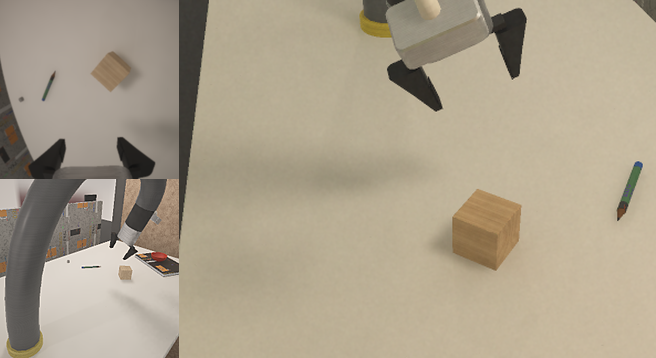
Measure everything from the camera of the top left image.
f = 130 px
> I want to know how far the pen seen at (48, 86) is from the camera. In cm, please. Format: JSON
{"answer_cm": 32.3}
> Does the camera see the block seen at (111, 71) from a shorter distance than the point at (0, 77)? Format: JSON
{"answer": true}
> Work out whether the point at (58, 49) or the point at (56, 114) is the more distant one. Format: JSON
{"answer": "point at (56, 114)"}
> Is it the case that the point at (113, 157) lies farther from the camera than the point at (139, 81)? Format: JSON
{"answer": true}
